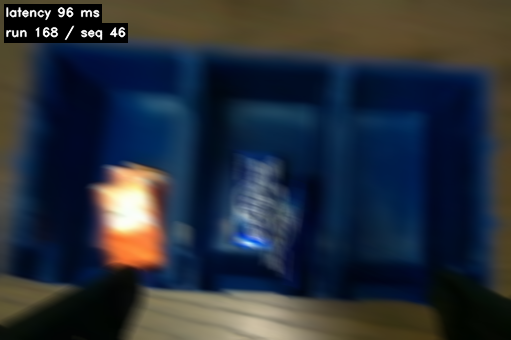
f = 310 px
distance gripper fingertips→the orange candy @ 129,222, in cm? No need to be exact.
approx. 16 centimeters
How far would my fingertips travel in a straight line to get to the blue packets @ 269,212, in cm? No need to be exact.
approx. 14 centimeters
